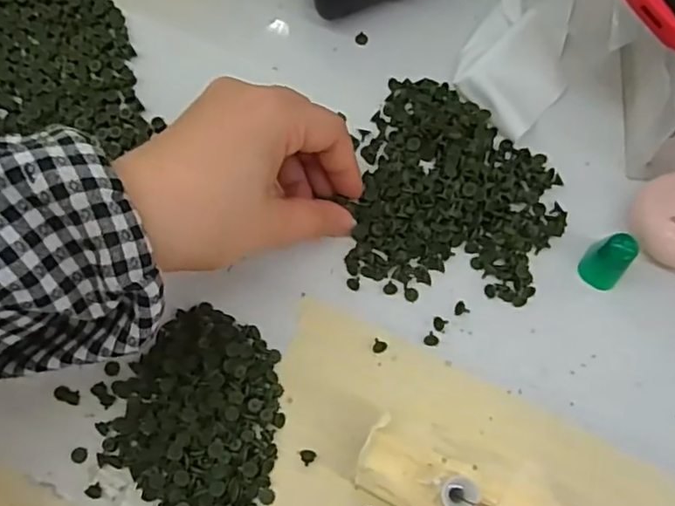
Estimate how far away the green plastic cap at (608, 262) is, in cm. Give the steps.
Endpoints: (628, 233), (589, 286)
True span ≈ 3.1 cm
Span in pixels = sqrt((628 - 589)^2 + (286 - 233)^2) = 66 px
Focal length ≈ 600 px
Depth = focal length * true span / span in pixels = 600 * 3.1 / 66 = 28.2 cm
